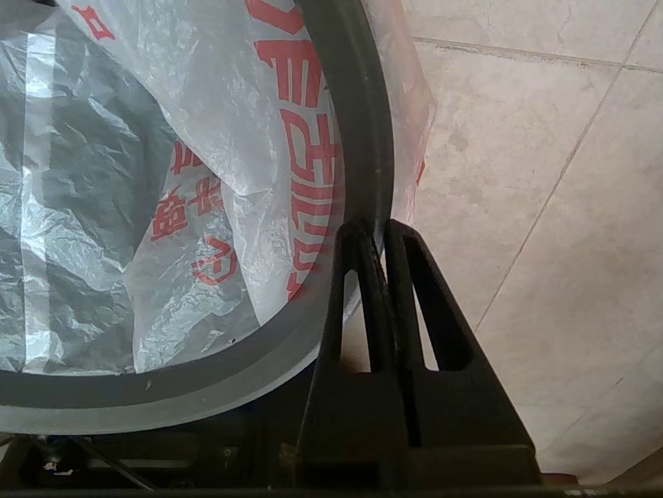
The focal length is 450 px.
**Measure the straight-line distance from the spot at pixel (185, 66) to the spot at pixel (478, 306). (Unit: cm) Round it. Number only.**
53

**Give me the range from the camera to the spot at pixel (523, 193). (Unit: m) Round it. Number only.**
0.46

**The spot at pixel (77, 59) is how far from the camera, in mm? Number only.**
168

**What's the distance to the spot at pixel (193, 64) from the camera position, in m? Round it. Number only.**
0.13

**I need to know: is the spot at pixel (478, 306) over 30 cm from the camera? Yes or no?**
yes

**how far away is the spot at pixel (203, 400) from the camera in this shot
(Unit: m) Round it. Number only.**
0.18

